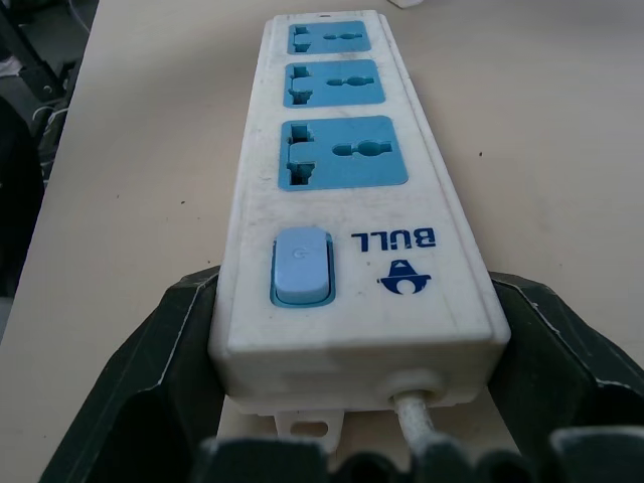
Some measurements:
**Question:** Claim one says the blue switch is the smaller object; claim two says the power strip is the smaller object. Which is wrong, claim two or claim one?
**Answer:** claim two

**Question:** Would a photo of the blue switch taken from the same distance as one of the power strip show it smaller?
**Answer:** yes

